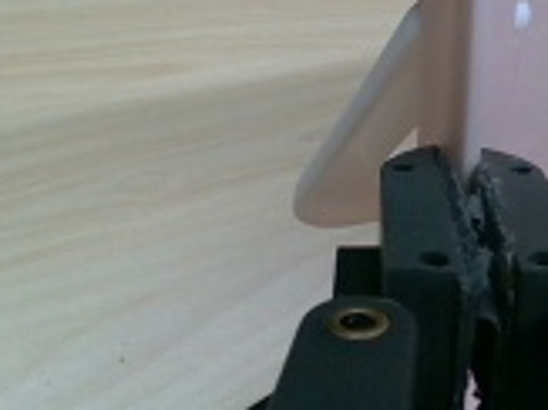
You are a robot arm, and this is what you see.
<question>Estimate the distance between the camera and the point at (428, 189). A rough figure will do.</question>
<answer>Roughly 10cm</answer>
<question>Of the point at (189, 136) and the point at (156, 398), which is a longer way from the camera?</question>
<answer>The point at (189, 136)</answer>
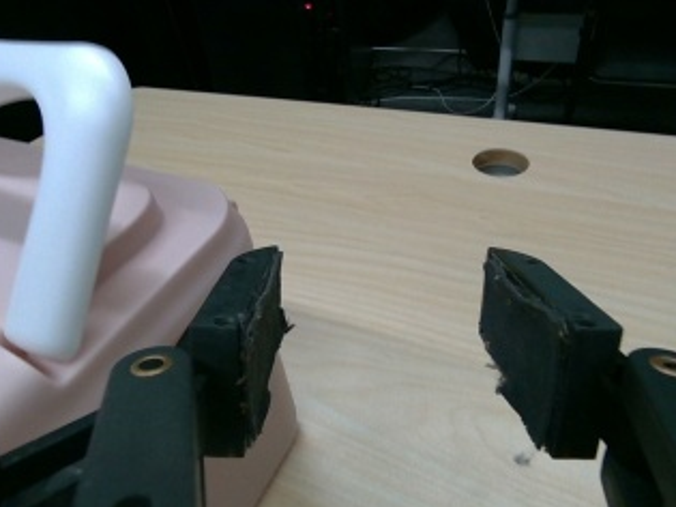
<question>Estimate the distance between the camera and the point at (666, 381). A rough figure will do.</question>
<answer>Roughly 6cm</answer>
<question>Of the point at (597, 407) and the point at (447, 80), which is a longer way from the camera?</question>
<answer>The point at (447, 80)</answer>
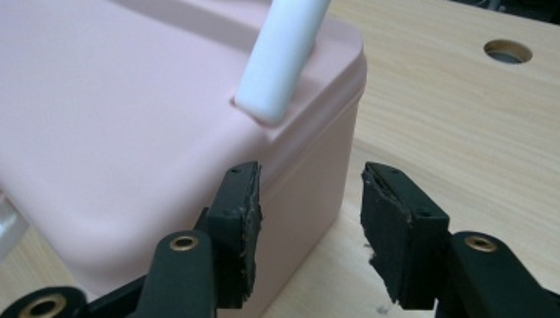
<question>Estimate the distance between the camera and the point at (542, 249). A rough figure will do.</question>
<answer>Roughly 23cm</answer>
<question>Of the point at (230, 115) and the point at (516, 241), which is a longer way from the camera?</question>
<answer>The point at (516, 241)</answer>
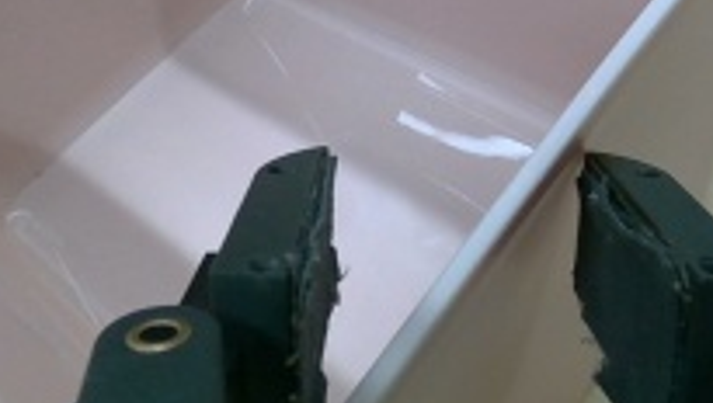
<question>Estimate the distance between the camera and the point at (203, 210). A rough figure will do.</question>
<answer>Roughly 26cm</answer>
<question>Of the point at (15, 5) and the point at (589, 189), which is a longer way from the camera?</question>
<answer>The point at (15, 5)</answer>
